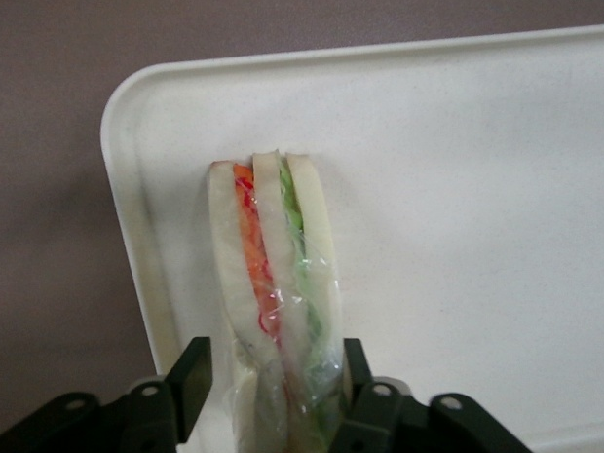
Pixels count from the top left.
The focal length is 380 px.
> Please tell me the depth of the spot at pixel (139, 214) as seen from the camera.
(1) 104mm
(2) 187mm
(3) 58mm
2
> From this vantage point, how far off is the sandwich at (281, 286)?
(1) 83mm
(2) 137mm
2
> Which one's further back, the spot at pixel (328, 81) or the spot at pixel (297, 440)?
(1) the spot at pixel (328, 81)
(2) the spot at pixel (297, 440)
1
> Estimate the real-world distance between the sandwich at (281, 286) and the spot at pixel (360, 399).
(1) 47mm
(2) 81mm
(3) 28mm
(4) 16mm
1
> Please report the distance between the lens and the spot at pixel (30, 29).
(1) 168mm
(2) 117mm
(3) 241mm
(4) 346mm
1
